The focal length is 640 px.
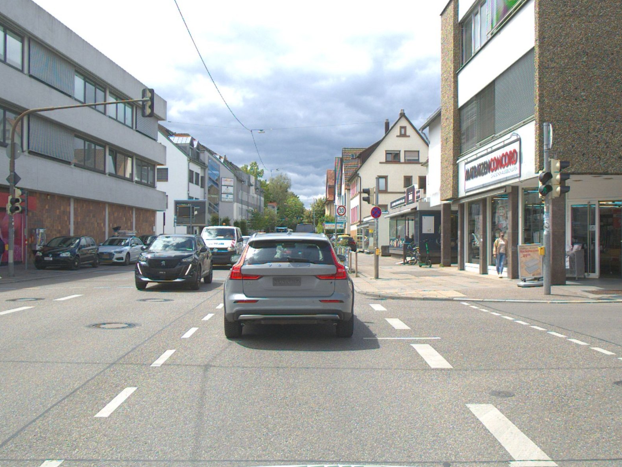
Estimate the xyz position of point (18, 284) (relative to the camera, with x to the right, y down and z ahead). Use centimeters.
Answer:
(-945, 158, 2062)

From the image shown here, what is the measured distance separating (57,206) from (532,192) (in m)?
24.9

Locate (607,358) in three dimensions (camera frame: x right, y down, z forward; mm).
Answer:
(3462, 1391, 7493)

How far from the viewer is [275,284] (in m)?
8.30

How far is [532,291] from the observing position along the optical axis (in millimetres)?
15501

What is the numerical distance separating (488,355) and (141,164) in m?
44.4

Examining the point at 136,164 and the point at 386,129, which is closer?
the point at 136,164

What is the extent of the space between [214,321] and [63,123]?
27.0 m

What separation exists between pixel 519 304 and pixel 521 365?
6828 millimetres

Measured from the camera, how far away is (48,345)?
8.53 metres

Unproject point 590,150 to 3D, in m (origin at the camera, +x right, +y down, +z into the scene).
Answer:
(7.35, -2.07, 16.80)

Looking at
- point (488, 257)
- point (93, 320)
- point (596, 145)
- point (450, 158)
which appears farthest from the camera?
point (450, 158)

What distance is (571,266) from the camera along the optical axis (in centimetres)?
1876

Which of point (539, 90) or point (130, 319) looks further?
point (539, 90)

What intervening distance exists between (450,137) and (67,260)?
17.2 meters

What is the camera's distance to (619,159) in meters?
16.8

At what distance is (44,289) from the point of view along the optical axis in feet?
60.9

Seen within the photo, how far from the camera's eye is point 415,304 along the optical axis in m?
14.2

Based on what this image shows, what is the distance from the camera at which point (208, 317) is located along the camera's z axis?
37.7 feet

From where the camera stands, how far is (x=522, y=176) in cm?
1895

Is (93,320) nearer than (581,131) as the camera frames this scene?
Yes

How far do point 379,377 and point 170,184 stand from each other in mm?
75101

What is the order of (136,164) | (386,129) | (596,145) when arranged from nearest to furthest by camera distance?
(596,145) → (136,164) → (386,129)
